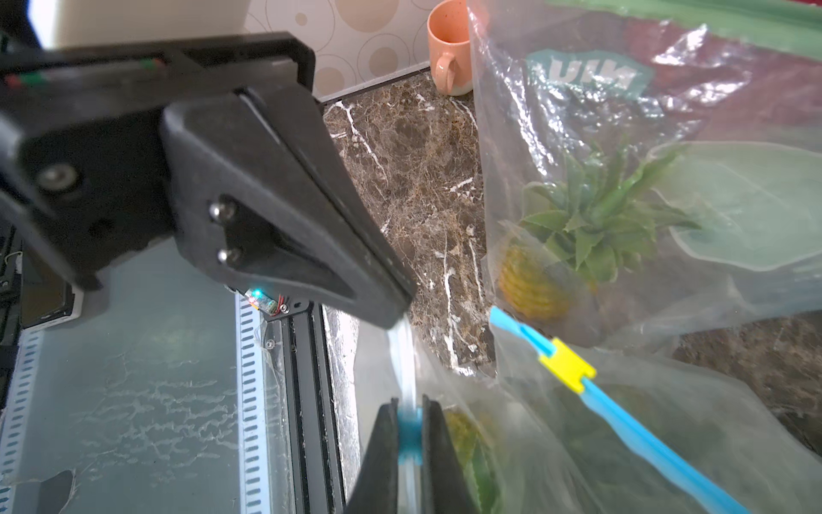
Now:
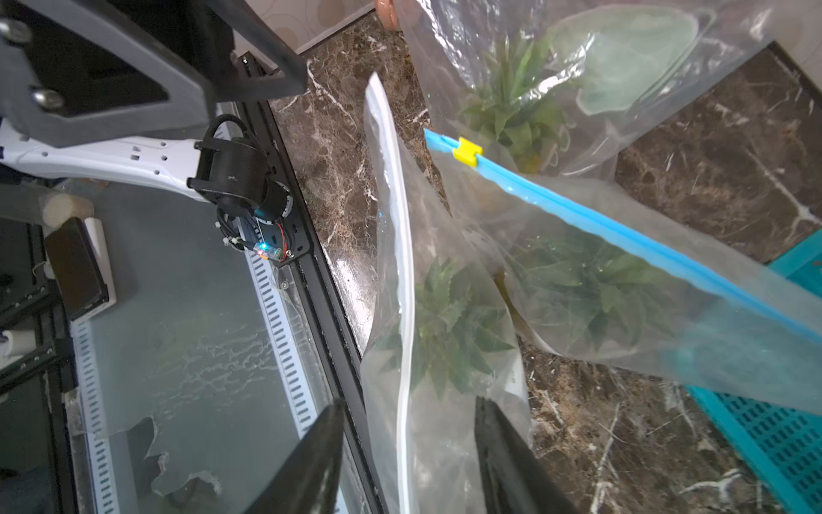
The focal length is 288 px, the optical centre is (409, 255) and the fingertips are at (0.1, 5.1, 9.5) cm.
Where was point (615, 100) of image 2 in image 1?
[742, 252]
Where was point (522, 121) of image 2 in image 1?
[605, 245]
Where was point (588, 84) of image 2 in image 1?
[698, 221]
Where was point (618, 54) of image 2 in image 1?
[750, 196]
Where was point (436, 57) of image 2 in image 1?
[515, 155]
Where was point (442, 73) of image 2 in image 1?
[519, 175]
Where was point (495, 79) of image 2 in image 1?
[589, 197]
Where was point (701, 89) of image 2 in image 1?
out of view
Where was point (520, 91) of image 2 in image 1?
[612, 212]
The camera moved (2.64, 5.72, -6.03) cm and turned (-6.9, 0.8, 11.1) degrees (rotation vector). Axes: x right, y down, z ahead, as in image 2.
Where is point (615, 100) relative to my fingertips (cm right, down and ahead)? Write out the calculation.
Match in image 1: (742, 252)
Lens distortion: small
With the camera's turn undone = (742, 252) rotated by (6.9, -0.8, -11.1) degrees = (730, 153)
Parallax in x = 730 − 615 = 115 px
Pixels from centre = 730 − 409 = 321 px
Depth = (focal length × move right − pixels from centre × move ahead) / parallax = (288 × 2.64 − 321 × (-6.03)) / 115 = (760.32 − (-1935.63)) / 115 = 2695.95 / 115 = 23.4 cm
Right of the camera ≈ 16.8 cm
Down from the camera ≈ -11.7 cm
Offset = (right, down, depth) − fingertips = (16.8, -11.7, 23.4) − (0.1, 5.1, 9.5) = (16.7, -16.8, 13.9) cm
If I closed now, would that point be between the fingertips? no
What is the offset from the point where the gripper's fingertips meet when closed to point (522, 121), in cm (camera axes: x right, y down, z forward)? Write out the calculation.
Match in image 1: (605, 245)
Lens distortion: small
With the camera's turn undone = (605, 245) rotated by (6.9, -0.8, -11.1) degrees = (594, 173)
Parallax in x = 594 − 522 = 72 px
Pixels from centre = 594 − 409 = 185 px
Depth = (focal length × move right − pixels from centre × move ahead) / parallax = (288 × 2.64 − 185 × (-6.03)) / 72 = (760.32 − (-1115.55)) / 72 = 1875.87 / 72 = 26.1 cm
Right of the camera ≈ 10.3 cm
Down from the camera ≈ -11.3 cm
Offset = (right, down, depth) − fingertips = (10.3, -11.3, 26.1) − (0.1, 5.1, 9.5) = (10.2, -16.4, 16.6) cm
If I closed now, would that point be between the fingertips? no
